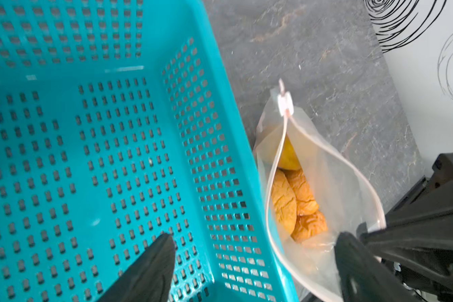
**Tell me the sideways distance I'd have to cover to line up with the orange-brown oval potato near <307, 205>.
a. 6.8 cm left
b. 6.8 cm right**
b.

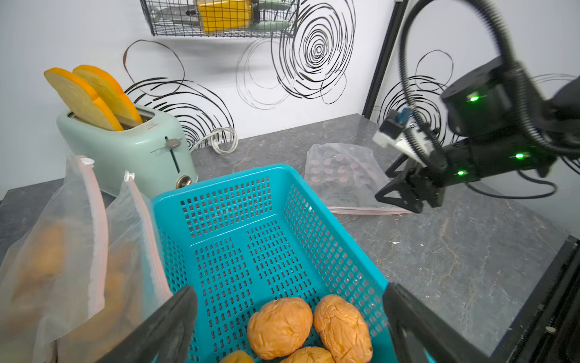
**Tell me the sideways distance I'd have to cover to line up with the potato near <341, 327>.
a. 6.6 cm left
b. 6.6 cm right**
b.

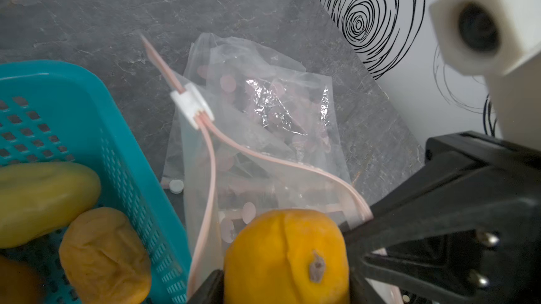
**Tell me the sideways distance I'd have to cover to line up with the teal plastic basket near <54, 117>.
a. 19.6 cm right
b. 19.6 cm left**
b.

